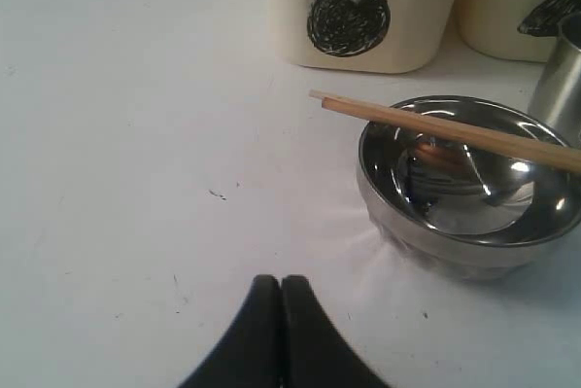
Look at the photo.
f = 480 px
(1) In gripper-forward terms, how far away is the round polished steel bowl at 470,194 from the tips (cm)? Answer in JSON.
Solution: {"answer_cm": 15.3}
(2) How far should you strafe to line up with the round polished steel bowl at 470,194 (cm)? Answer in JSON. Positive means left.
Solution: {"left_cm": -11.0}
